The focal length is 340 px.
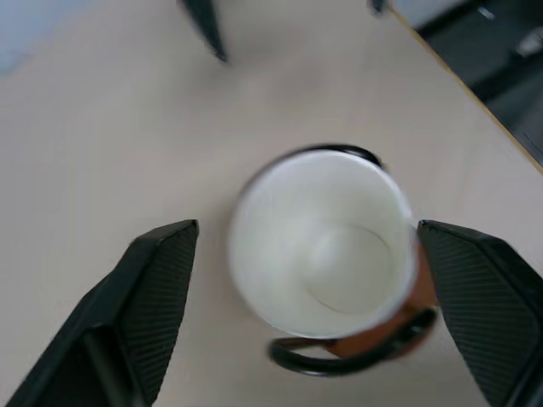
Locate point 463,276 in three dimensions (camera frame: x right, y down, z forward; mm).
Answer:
(46, 18, 80)

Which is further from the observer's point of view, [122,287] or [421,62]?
[421,62]

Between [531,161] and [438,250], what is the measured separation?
191 mm

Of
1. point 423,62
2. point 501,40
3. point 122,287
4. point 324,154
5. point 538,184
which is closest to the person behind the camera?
point 122,287

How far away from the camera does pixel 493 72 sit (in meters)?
0.913

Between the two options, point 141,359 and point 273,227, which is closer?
point 141,359

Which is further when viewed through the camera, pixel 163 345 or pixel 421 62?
pixel 421 62

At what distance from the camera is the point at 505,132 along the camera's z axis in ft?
0.782

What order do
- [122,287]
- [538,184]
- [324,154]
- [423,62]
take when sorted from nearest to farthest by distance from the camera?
[122,287] → [324,154] → [538,184] → [423,62]

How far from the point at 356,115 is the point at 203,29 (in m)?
0.177

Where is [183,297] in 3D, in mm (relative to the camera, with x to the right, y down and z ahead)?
(-24, 25, 89)

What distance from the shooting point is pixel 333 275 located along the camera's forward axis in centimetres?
21.9

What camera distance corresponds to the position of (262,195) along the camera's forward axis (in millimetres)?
168

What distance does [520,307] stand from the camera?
62 mm

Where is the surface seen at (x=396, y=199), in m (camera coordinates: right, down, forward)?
(0.054, -0.002, 0.144)

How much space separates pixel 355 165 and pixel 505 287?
0.323ft

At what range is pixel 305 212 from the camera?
19.4 cm

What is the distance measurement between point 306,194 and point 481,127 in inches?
6.23

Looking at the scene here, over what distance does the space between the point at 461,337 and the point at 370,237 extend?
138 millimetres

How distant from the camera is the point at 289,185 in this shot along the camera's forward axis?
0.568 ft

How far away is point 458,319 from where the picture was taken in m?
0.083

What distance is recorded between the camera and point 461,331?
81 millimetres
